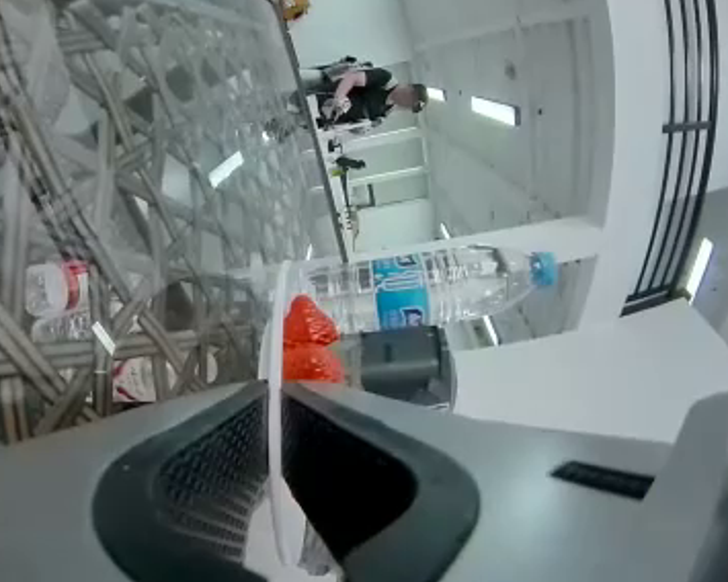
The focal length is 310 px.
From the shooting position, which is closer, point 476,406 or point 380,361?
point 380,361

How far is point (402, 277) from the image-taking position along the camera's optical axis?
262 millimetres

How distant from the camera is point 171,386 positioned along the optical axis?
10.8 cm

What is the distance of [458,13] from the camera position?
121.14 inches

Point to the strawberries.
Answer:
(308, 339)

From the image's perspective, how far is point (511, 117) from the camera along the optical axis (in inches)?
102.06

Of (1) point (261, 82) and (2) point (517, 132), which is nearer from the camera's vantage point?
(1) point (261, 82)

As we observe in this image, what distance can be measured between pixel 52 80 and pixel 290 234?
0.25 m

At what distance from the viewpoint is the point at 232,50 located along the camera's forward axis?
18.4cm

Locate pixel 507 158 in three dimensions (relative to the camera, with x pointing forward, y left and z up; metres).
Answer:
(3.497, -1.767, 1.475)

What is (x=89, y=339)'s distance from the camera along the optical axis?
7.0 cm

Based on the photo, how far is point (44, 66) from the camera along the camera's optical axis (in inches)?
1.71

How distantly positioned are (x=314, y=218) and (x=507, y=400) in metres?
2.27

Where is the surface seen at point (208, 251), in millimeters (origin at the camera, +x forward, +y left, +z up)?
(146, 80, 19)

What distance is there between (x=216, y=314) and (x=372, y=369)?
60.11 inches

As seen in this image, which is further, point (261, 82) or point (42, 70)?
point (261, 82)

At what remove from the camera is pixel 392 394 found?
65.59 inches

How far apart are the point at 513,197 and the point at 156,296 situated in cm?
411.6
